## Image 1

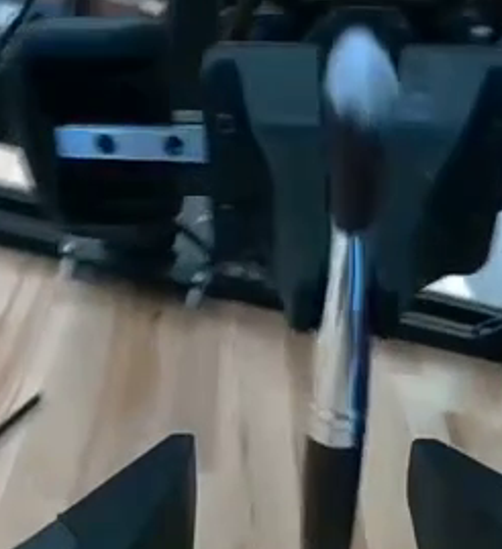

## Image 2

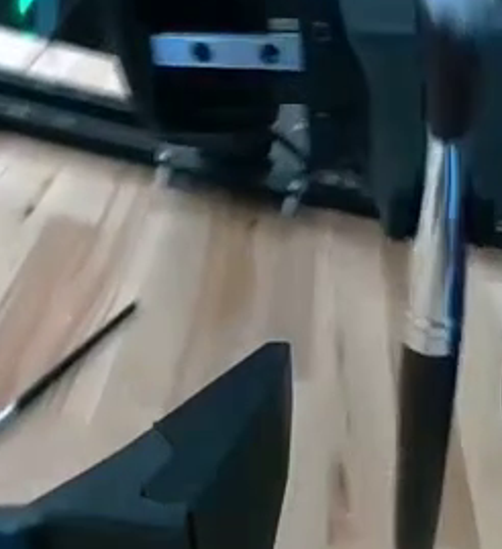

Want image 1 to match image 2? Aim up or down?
down

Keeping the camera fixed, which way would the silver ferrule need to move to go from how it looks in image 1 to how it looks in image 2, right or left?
right

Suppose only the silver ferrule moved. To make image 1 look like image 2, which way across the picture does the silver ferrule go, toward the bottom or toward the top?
toward the top

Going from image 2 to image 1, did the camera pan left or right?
right

